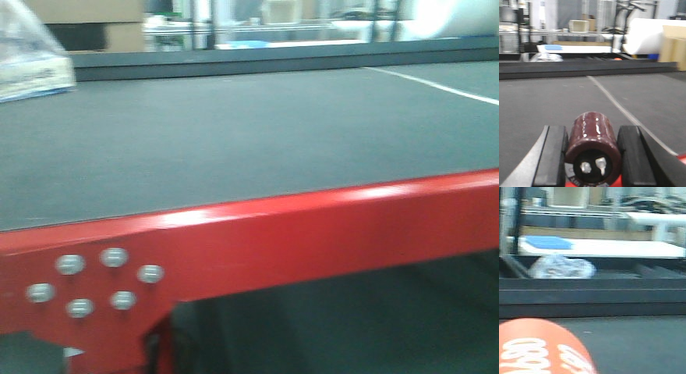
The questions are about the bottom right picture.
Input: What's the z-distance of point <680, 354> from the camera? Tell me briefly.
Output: Seen from the camera, point <680, 354> lies at a depth of 1061 millimeters.
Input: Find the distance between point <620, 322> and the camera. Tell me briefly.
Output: Seen from the camera, point <620, 322> lies at a depth of 1229 millimeters.
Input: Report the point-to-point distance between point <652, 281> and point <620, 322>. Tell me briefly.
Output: Going straight from point <652, 281> to point <620, 322> covers 249 millimeters.
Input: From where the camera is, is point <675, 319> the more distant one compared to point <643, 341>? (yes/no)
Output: yes
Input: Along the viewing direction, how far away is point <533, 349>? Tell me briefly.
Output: Point <533, 349> is at a depth of 137 millimeters.
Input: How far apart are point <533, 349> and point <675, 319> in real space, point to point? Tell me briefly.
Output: Point <533, 349> and point <675, 319> are 1193 millimeters apart.
